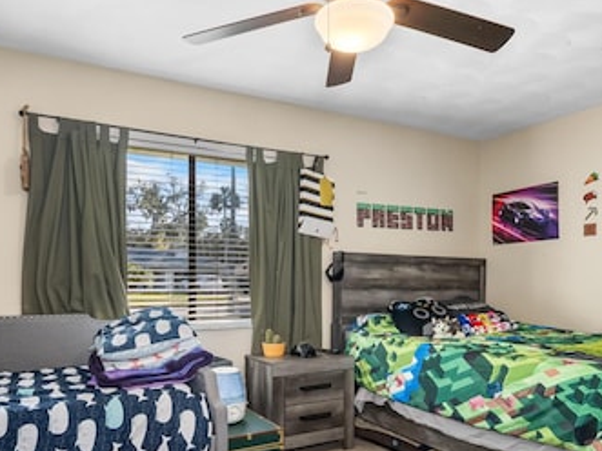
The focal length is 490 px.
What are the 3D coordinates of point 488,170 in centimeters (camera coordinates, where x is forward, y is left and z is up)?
(473, -176, 50)

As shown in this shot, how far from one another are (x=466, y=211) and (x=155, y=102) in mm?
2937

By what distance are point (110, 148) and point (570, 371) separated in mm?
2798

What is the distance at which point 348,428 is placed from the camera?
3.21m

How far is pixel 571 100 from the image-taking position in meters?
3.75

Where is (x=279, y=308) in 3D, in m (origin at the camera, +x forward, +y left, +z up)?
(3.55, 0.16, -0.61)

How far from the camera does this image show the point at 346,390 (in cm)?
326

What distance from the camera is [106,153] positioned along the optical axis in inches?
121

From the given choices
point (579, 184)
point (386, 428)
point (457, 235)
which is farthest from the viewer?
point (457, 235)

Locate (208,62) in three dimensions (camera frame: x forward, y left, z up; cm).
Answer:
(311, 57, 98)

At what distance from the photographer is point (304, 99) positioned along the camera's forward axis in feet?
12.3

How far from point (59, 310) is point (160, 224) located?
82 centimetres

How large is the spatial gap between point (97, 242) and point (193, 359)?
1091 millimetres

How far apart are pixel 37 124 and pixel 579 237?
388 centimetres

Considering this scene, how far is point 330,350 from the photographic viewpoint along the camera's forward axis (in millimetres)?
3767

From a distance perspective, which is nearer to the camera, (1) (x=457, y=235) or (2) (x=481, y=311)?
(2) (x=481, y=311)

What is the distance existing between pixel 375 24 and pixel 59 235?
2157 mm

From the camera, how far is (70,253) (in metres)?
2.92

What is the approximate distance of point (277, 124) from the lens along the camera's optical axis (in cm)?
379

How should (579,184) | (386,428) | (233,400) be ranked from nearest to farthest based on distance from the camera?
(233,400) → (386,428) → (579,184)

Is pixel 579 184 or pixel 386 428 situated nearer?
pixel 386 428

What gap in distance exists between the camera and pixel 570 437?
2092 mm

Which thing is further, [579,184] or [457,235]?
[457,235]
